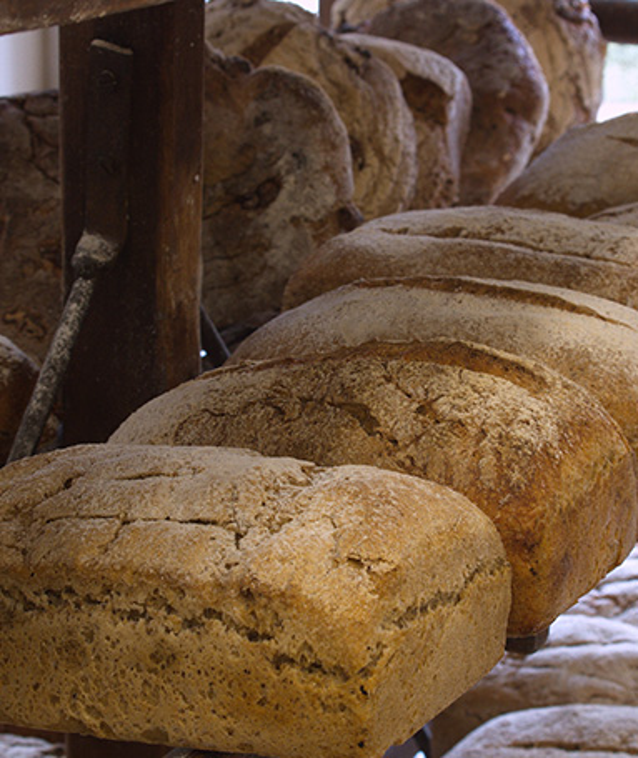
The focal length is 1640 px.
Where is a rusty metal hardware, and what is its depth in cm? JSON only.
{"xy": [95, 227], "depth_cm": 128.8}
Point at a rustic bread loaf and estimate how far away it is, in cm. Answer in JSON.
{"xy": [265, 182], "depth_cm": 172.4}
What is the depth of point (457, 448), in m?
1.046
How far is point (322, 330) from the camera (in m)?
1.243
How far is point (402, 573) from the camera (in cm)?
93.6
